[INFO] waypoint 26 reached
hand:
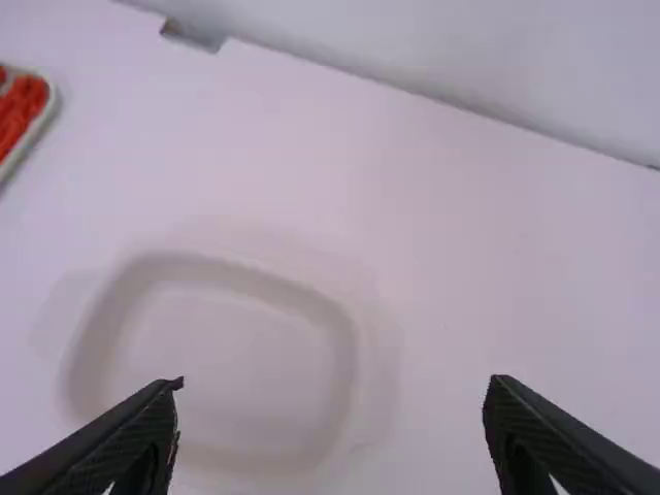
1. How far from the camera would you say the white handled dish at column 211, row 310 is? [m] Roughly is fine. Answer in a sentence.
The depth of the white handled dish at column 211, row 310 is 0.32 m.
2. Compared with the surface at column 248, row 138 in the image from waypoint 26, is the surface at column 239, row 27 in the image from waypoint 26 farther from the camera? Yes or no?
yes
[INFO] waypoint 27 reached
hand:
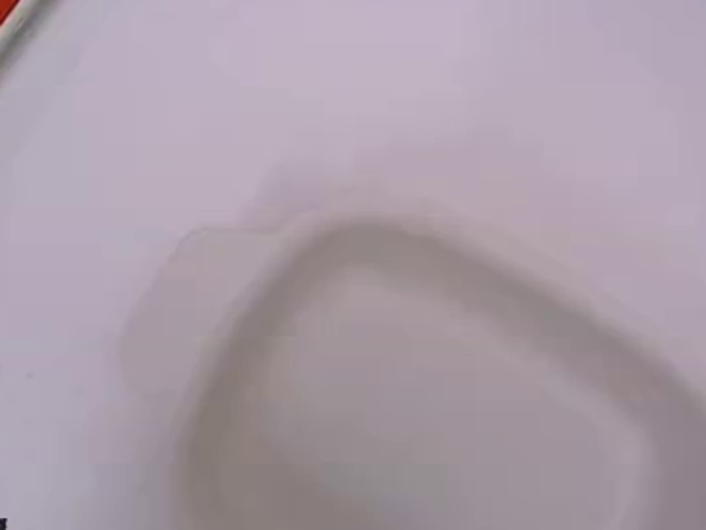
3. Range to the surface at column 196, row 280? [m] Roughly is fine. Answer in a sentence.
The distance from the camera to the surface at column 196, row 280 is 0.24 m.
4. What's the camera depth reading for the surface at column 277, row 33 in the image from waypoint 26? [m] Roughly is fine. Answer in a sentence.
The surface at column 277, row 33 in the image from waypoint 26 lies at roughly 0.45 m from the camera.
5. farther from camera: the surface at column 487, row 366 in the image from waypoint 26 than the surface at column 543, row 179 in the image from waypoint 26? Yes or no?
no
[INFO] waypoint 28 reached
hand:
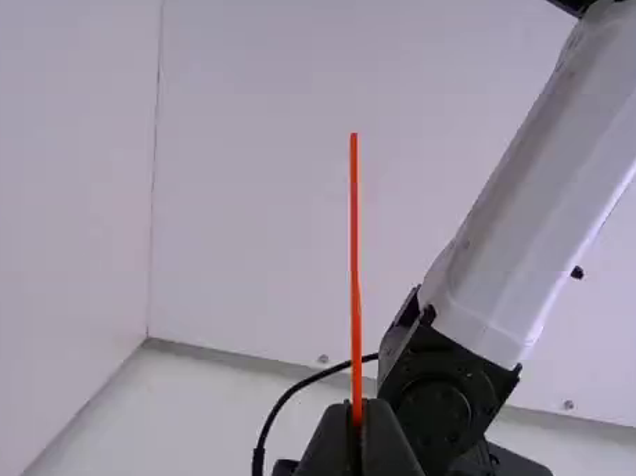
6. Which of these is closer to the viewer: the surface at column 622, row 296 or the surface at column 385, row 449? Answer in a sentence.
Between the surface at column 622, row 296 and the surface at column 385, row 449, the one more in the foreground is the surface at column 385, row 449.
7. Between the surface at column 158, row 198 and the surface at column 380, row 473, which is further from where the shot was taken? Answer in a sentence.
Between the surface at column 380, row 473 and the surface at column 158, row 198, the more distant from the lens is the surface at column 158, row 198.
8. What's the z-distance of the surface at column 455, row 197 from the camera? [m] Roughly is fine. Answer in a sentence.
The distance from the camera to the surface at column 455, row 197 comes out to 0.79 m.
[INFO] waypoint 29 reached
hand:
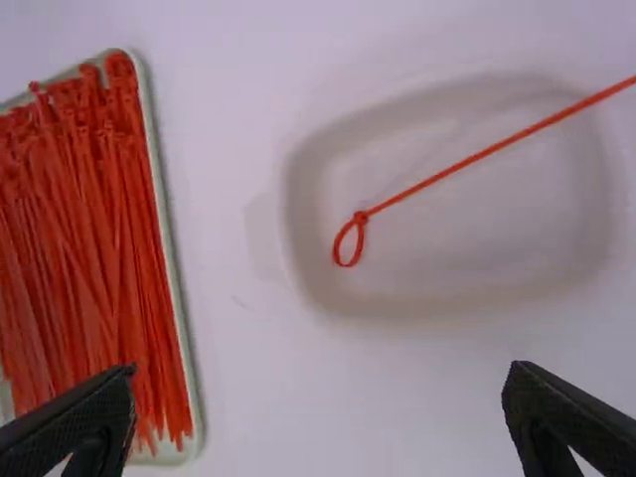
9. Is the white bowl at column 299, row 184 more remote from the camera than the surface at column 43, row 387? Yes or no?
no
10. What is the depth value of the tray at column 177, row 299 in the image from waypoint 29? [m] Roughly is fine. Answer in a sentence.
The z-distance from the camera to the tray at column 177, row 299 in the image from waypoint 29 is 0.33 m.
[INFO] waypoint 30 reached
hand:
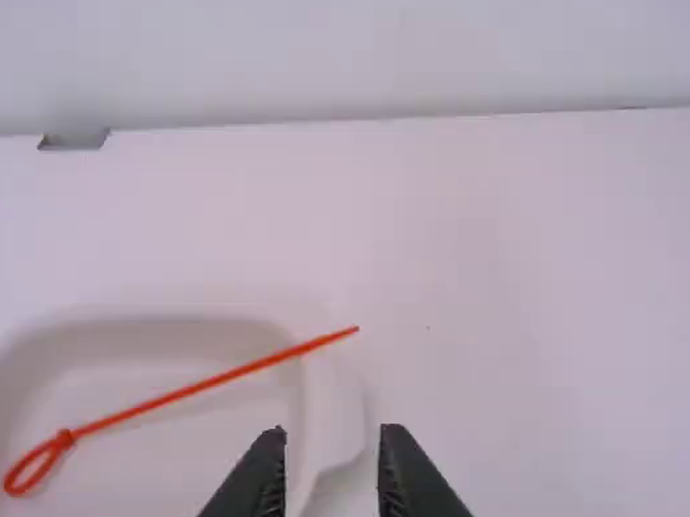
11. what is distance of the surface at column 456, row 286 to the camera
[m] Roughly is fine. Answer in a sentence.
By my estimate, the surface at column 456, row 286 is 0.37 m from the camera.
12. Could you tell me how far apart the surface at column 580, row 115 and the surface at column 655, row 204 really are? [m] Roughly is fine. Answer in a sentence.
The straight-line distance between the surface at column 580, row 115 and the surface at column 655, row 204 is 0.14 m.
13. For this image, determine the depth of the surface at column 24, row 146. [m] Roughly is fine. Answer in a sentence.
Relative to the camera, the surface at column 24, row 146 sits at a depth of 0.50 m.
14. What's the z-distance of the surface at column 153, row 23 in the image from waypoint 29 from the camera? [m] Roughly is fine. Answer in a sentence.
The distance between the lens and the surface at column 153, row 23 in the image from waypoint 29 is 0.34 m.
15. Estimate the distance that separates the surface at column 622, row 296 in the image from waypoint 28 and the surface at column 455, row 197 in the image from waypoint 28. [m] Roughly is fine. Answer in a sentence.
The Euclidean distance from the surface at column 622, row 296 in the image from waypoint 28 to the surface at column 455, row 197 in the image from waypoint 28 measures 0.31 m.
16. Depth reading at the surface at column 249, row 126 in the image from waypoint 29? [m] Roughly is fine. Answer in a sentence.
The depth of the surface at column 249, row 126 in the image from waypoint 29 is 0.31 m.
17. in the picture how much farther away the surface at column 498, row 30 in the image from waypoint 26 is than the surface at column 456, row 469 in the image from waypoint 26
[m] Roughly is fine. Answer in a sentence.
Compared with the surface at column 456, row 469 in the image from waypoint 26, the surface at column 498, row 30 in the image from waypoint 26 is farther from the lens by 0.09 m.
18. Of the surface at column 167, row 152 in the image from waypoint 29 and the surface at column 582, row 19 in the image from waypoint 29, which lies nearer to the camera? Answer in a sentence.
Comparing the surface at column 167, row 152 in the image from waypoint 29 with the surface at column 582, row 19 in the image from waypoint 29, the nearer to the camera is the surface at column 582, row 19 in the image from waypoint 29.
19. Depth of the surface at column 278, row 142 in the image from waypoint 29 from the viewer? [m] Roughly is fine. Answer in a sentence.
The depth of the surface at column 278, row 142 in the image from waypoint 29 is 0.30 m.
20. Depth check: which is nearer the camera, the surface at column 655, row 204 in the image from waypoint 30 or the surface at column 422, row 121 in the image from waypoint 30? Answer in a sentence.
Checking the surface at column 655, row 204 in the image from waypoint 30 against the surface at column 422, row 121 in the image from waypoint 30, the one with less depth is the surface at column 655, row 204 in the image from waypoint 30.
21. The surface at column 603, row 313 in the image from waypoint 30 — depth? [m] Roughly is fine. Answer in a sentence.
The camera sees the surface at column 603, row 313 in the image from waypoint 30 at a depth of 0.35 m.
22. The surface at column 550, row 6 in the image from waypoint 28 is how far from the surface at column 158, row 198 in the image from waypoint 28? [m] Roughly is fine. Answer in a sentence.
Measured point to point, the surface at column 158, row 198 in the image from waypoint 28 and the surface at column 550, row 6 in the image from waypoint 28 are 0.62 m apart.
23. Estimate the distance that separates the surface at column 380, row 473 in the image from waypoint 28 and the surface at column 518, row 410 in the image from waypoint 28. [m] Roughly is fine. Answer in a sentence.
The estimated distance from the surface at column 518, row 410 in the image from waypoint 28 to the surface at column 380, row 473 in the image from waypoint 28 is 0.94 m.
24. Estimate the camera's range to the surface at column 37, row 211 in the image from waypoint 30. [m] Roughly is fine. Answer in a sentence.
The surface at column 37, row 211 in the image from waypoint 30 is at a depth of 0.43 m.
